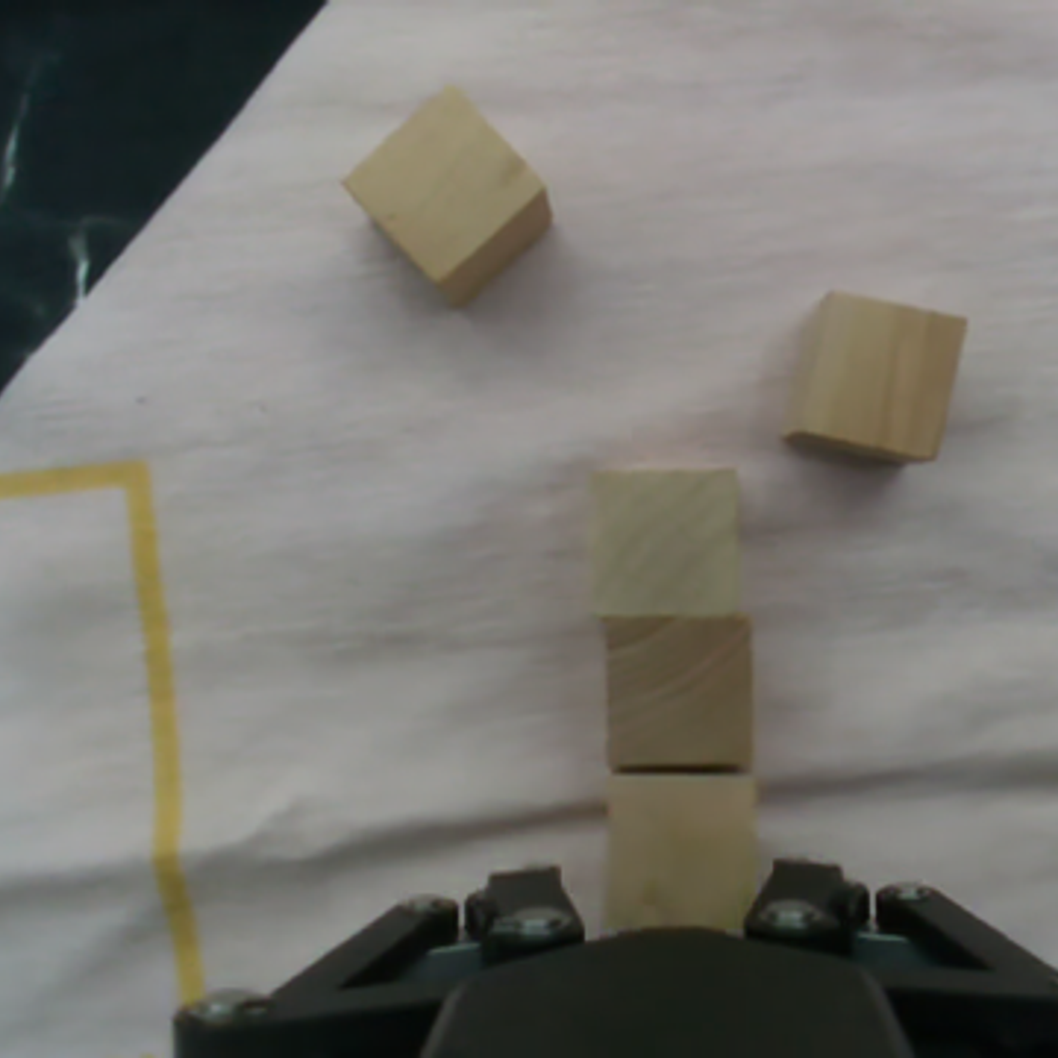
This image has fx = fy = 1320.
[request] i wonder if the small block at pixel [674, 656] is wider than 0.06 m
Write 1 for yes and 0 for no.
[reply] 0
